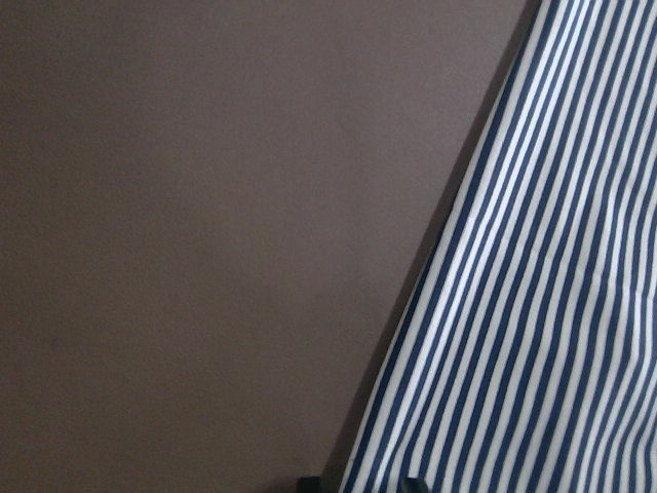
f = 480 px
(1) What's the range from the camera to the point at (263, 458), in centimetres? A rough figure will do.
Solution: 16 cm
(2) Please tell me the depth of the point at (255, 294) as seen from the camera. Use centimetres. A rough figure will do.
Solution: 16 cm
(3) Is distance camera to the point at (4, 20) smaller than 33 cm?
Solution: yes
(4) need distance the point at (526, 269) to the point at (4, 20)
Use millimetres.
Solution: 200 mm
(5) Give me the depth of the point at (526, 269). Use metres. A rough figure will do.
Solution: 0.19 m
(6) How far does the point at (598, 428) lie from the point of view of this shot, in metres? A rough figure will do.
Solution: 0.19 m
